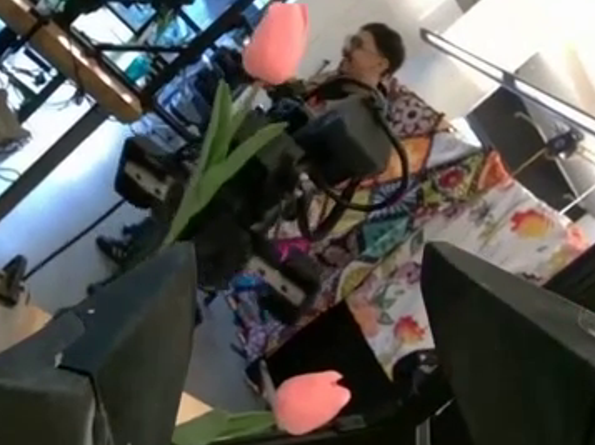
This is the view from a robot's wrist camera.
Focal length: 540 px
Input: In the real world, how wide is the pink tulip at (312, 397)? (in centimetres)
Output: 3.2 cm.
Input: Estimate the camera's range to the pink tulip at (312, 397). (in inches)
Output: 13.2 in.
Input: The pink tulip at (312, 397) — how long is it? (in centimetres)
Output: 4.8 cm.
